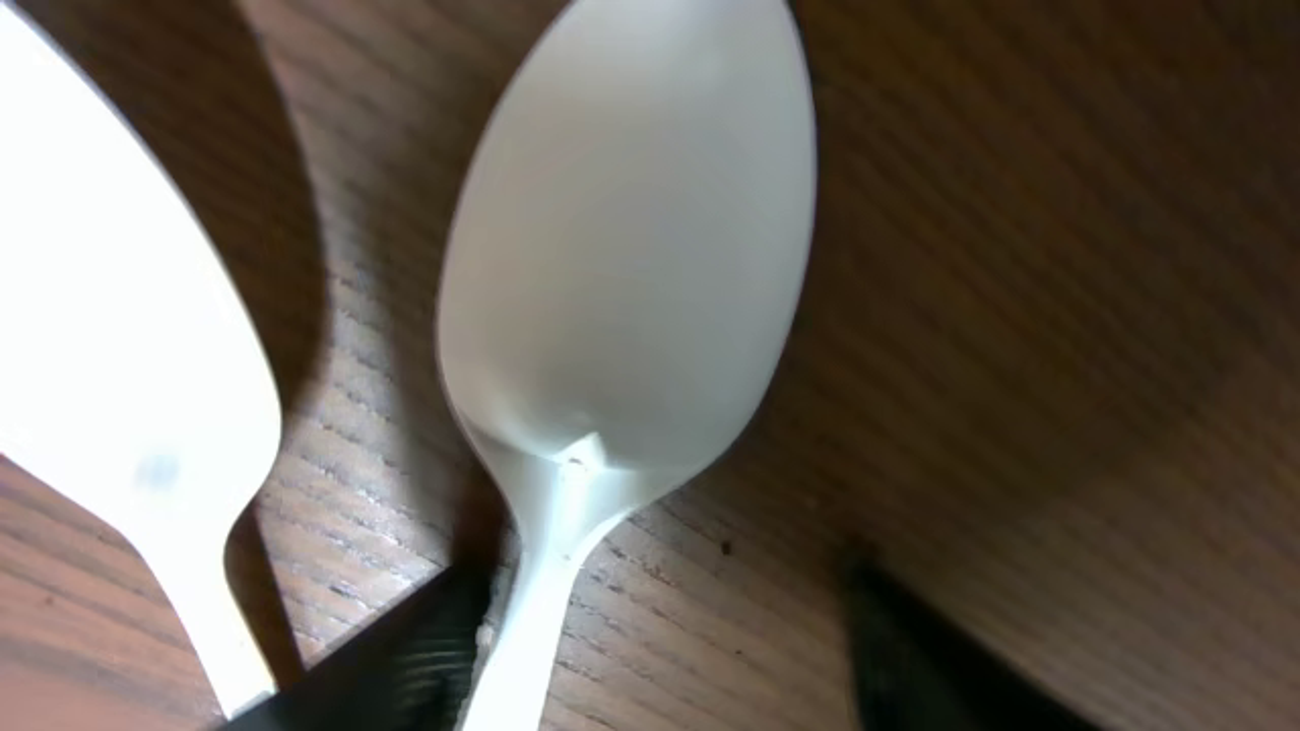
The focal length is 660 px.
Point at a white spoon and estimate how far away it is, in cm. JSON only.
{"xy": [634, 226], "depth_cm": 6.7}
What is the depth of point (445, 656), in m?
0.083
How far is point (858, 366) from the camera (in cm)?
7.9
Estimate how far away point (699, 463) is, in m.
0.085
